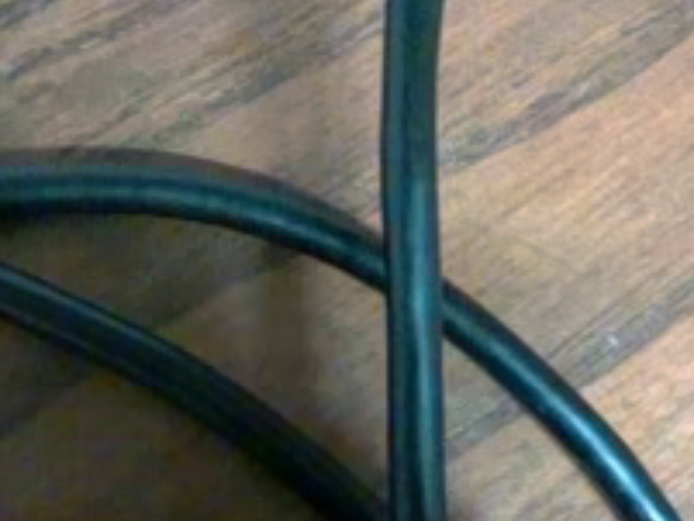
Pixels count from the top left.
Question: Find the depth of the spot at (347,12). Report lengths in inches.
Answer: 4.5

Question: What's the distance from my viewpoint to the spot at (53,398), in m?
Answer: 0.102

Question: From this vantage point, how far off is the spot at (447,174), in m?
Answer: 0.113

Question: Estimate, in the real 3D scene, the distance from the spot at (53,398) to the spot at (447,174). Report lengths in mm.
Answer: 44

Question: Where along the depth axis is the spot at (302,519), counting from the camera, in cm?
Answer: 10.3

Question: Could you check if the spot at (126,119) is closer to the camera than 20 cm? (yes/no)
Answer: Yes

